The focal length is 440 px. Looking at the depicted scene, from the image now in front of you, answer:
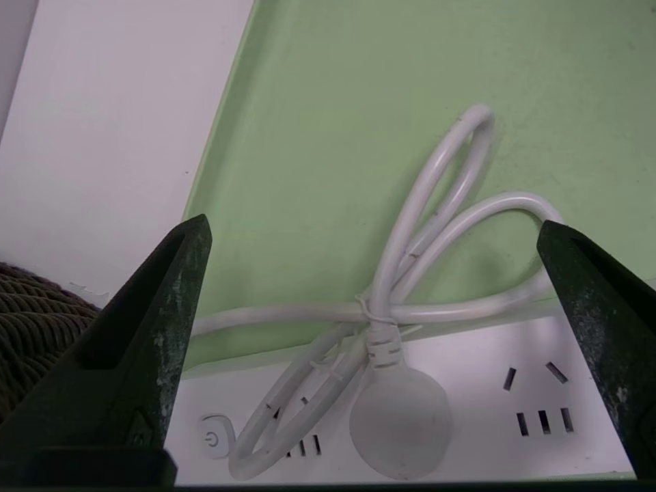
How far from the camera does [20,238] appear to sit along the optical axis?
280 mm

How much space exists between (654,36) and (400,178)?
0.331ft

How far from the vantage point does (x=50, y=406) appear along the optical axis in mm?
67

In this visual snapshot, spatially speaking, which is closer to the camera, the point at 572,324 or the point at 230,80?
the point at 572,324

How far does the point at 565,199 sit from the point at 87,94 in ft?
0.853

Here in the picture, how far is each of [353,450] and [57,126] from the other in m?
0.253

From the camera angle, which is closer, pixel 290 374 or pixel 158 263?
pixel 158 263

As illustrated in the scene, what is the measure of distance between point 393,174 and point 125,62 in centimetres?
17.3

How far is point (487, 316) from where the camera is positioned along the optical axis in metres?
0.144

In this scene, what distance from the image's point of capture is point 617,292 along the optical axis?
0.088 metres

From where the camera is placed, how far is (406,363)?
0.147 meters

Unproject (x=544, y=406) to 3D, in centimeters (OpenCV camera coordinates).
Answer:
(6.6, 4.9, 13.1)

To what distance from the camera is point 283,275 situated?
0.202 m

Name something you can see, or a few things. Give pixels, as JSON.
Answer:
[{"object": "tied cord", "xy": [411, 208]}]

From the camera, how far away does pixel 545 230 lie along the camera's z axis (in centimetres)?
11.6

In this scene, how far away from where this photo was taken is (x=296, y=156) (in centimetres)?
20.1

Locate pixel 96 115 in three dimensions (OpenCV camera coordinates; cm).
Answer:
(-13.3, -7.5, 25.7)

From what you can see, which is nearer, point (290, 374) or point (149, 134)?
point (290, 374)
